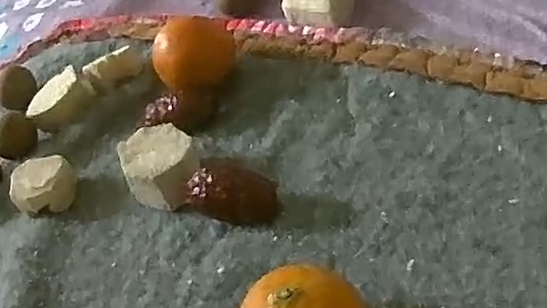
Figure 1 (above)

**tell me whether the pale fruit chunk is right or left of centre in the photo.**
left

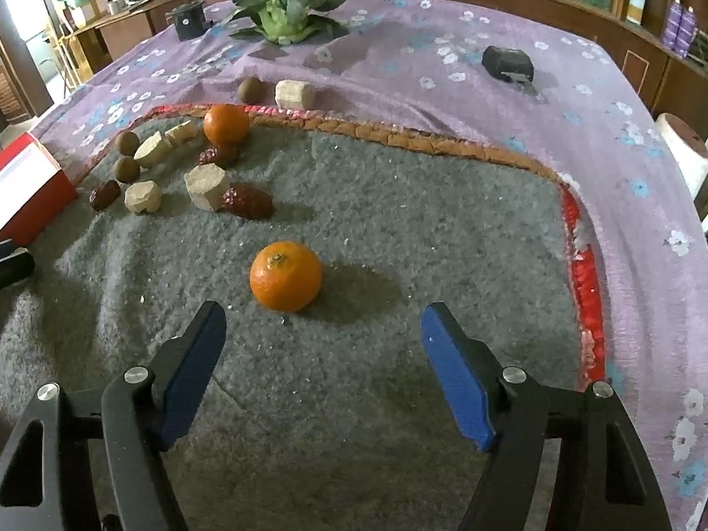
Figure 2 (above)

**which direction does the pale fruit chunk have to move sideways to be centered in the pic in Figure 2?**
right

